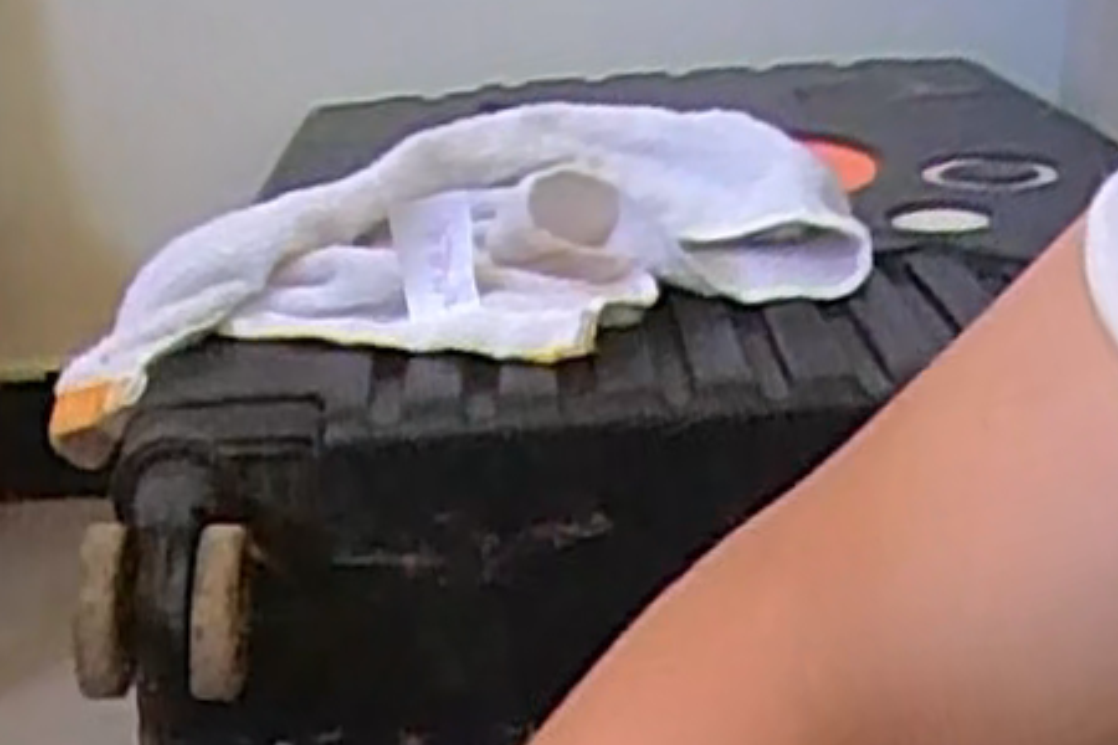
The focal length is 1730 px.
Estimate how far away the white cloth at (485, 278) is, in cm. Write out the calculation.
Edge pixels: (56, 381), (847, 200)
Physical size ≈ 29.6 cm
Apparent size = √((847 - 56)² + (381 - 200)²) = 811 px
Distance from the camera = focal length × physical size / apparent size = 1730 × 29.6 / 811 = 63.1 cm
